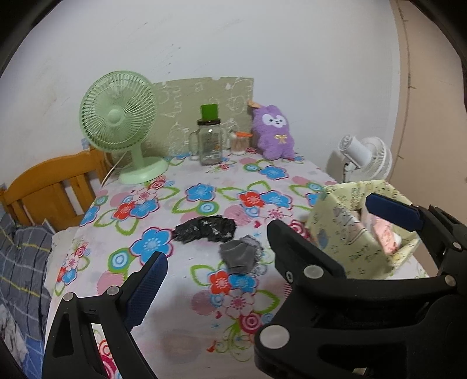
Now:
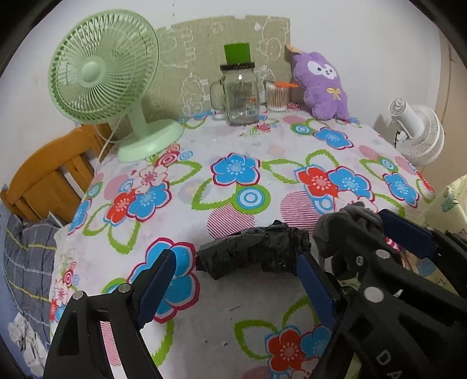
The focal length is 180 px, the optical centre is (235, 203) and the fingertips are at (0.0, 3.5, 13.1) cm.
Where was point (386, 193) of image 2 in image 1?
[303, 204]
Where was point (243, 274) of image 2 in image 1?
[198, 242]
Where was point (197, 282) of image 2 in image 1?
[172, 246]
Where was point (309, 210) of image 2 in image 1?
[241, 214]
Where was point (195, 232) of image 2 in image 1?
[173, 223]
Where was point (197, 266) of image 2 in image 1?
[173, 239]
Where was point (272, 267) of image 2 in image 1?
[213, 239]
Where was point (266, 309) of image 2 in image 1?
[209, 260]
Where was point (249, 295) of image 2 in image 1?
[200, 252]
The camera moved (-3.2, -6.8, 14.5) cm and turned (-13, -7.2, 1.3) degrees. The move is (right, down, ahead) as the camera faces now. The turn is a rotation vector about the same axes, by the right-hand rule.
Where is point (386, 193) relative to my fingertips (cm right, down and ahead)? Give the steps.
Same point in image 1: (303, 204)
Lens distortion: too large to triangulate
Depth ~ 20.2 cm
Right of the camera ~ 22.9 cm
Down from the camera ~ -1.6 cm
Offset = (right, down, depth) - fingertips = (22.9, -1.6, 20.2) - (0.0, 3.5, 13.1) = (22.9, -5.1, 7.1) cm
Between the fingers? no
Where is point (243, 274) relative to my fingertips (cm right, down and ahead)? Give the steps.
Same point in image 1: (198, 242)
Lens distortion: small
With the camera's turn undone = (198, 242) rotated by (13, 7.2, -1.3) degrees = (222, 201)
Disparity in y = 201 - 274 = -73 px
Pixels from centre = 201 - 203 = -2 px
Depth = (focal length * move down - pixels from centre * move ahead) / disparity = (180 * (-6.8) - (-2) * 14.5) / (-73) = (-1224 - (-29)) / (-73) = -1195 / (-73) = 16.4 cm
Right of the camera ~ 0.8 cm
Down from the camera ~ 6.8 cm
Offset = (right, down, depth) - fingertips = (0.8, 6.8, 16.4) - (0.0, 3.5, 13.1) = (0.8, 3.3, 3.3) cm
Between the fingers? no
